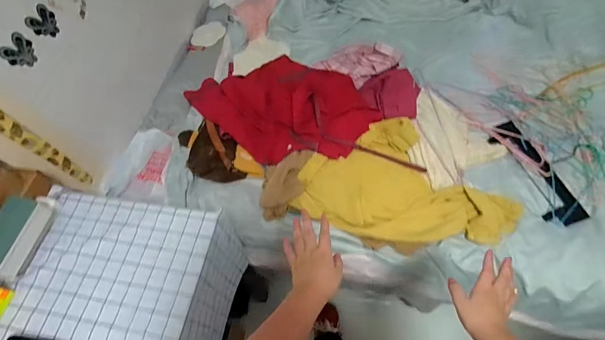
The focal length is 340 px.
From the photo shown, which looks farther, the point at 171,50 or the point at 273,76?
the point at 171,50

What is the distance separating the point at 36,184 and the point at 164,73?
60.9cm

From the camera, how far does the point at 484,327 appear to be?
45.2 cm

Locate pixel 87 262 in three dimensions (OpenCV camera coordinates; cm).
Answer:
(-43.9, 19.0, 68.3)

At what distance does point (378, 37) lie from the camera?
1249mm

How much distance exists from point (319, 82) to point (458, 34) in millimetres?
603

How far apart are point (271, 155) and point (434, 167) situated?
1.522ft

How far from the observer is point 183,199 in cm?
97.2

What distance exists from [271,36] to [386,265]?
895 mm

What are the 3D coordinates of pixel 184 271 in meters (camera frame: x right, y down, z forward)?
(-0.233, 0.201, 0.663)

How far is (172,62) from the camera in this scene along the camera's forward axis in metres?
1.248

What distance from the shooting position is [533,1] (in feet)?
3.940

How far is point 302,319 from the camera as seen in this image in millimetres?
423

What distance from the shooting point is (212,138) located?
3.515 ft

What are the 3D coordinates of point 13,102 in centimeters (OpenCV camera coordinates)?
(-64.7, -15.2, 75.4)

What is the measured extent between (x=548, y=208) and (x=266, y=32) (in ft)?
3.567

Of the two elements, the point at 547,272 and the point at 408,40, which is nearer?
the point at 547,272

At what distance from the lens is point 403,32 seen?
4.105ft

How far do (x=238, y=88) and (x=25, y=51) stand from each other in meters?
0.538

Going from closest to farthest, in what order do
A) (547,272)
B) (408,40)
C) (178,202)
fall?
(547,272), (178,202), (408,40)

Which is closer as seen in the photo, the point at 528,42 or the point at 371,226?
the point at 371,226

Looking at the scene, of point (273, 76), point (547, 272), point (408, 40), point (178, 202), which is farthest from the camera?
point (408, 40)

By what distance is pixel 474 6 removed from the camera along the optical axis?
1.252 meters
